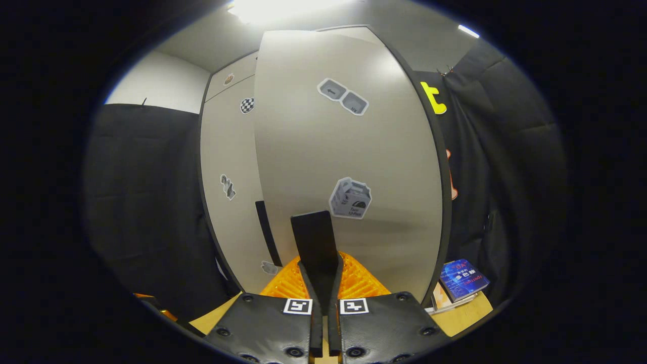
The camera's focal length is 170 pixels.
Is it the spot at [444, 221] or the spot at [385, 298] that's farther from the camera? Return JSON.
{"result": "spot at [444, 221]"}

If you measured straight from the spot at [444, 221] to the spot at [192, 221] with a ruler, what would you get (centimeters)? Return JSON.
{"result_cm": 123.8}

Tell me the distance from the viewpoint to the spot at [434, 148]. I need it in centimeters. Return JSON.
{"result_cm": 19.6}

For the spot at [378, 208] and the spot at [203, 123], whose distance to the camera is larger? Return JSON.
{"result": "spot at [203, 123]"}

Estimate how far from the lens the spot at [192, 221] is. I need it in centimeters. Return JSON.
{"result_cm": 78.2}

